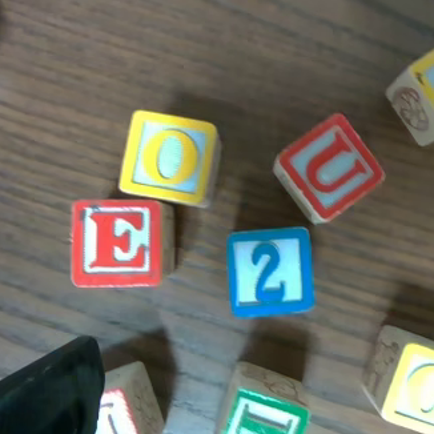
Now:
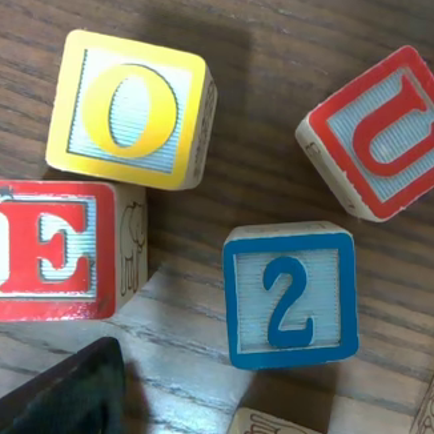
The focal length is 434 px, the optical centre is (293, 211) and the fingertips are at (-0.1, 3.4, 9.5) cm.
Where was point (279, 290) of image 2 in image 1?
[262, 265]
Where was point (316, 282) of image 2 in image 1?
[285, 260]
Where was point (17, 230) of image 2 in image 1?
[101, 230]
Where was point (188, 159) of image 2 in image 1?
[205, 185]
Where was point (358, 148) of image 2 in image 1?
[309, 176]
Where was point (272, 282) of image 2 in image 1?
[258, 260]
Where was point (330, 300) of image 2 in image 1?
[295, 271]
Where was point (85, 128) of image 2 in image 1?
[143, 168]
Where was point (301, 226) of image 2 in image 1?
[276, 227]
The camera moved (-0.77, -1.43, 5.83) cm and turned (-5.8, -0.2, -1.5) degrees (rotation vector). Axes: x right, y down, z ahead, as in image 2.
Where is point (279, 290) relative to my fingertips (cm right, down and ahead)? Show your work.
Match in image 1: (262, 265)
Lens distortion: small
With the camera's turn undone = (262, 265) rotated by (5.8, 0.2, 1.5) degrees = (263, 220)
Disparity in y = 220 − 290 = -70 px
Pixels from centre = 220 − 211 = 9 px
Depth = (focal length × move down − pixels from centre × move ahead) / disparity = (434 × (-1.43) − 9 × 5.83) / (-70) = (-620.62 − 52.47) / (-70) = -673.09 / (-70) = 9.6 cm
Right of the camera = (x − centre x) × depth / focal length = (279 − 293) × 9.6 / 434 = -0.3 cm
Down from the camera = (y − centre y) × depth / focal length = (290 − 211) × 9.6 / 434 = 1.7 cm
Offset = (right, down, depth) − fingertips = (-0.3, 1.7, 9.6) − (-0.1, 3.4, 9.5) = (-0.2, -1.7, 0.1) cm
Is that point where the fingertips would close? maybe
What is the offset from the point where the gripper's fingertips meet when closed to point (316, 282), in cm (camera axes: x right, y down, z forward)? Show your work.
Match in image 1: (285, 260)
Lens distortion: small
With the camera's turn undone = (285, 260) rotated by (5.8, 0.2, 1.5) degrees = (286, 216)
Disparity in y = 216 − 282 = -66 px
Pixels from centre = 216 − 211 = 5 px
Depth = (focal length × move down − pixels from centre × move ahead) / disparity = (434 × (-1.43) − 5 × 5.83) / (-66) = (-620.62 − 29.15) / (-66) = -649.77 / (-66) = 9.8 cm
Right of the camera = (x − centre x) × depth / focal length = (316 − 293) × 9.8 / 434 = 0.5 cm
Down from the camera = (y − centre y) × depth / focal length = (282 − 211) × 9.8 / 434 = 1.6 cm
Offset = (right, down, depth) − fingertips = (0.5, 1.6, 9.8) − (-0.1, 3.4, 9.5) = (0.6, -1.8, 0.3) cm
Is that point where the fingertips would close? maybe
